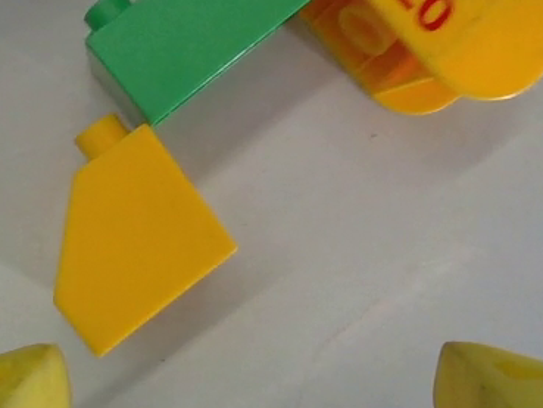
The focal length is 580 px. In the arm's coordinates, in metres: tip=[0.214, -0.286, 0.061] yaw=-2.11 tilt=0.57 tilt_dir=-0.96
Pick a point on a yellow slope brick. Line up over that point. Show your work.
Yellow slope brick: at (140, 233)
Spot straight below the gripper: (205, 319)
Error right in the picture ~ -0.017 m
Error up in the picture ~ 0.022 m
Picture right, in the arm's axes = (cos(yaw), sin(yaw)) = (cos(-2.11), sin(-2.11)) = (-0.513, -0.858)
Picture up, in the arm's axes = (-sin(yaw), cos(yaw)) = (0.858, -0.513)
Move = error right * picture right + error up * picture up = -0.017 * (-0.513, -0.858) + 0.022 * (0.858, -0.513) = (0.028, 0.003) m
New position = tip + move = (0.214, -0.286) + (0.028, 0.003) = (0.242, -0.283) m
Length of the move = sqrt(0.028**2 + 0.003**2) = 0.028 m
Already lined up (within 0.02 m)? 0.028 >= 0.02, so no
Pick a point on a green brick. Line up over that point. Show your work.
Green brick: at (214, 5)
Spot straight below the gripper: (205, 319)
Error right in the picture ~ -0.003 m
Error up in the picture ~ 0.063 m
Picture right, in the arm's axes = (cos(yaw), sin(yaw)) = (cos(-2.11), sin(-2.11)) = (-0.513, -0.858)
Picture up, in the arm's axes = (-sin(yaw), cos(yaw)) = (0.858, -0.513)
Move = error right * picture right + error up * picture up = -0.003 * (-0.513, -0.858) + 0.063 * (0.858, -0.513) = (0.056, -0.030) m
New position = tip + move = (0.214, -0.286) + (0.056, -0.030) = (0.270, -0.316) m
Length of the move = sqrt(0.056**2 + (-0.030)**2) = 0.064 m
Already lined up (within 0.02 m)? 0.064 >= 0.02, so no
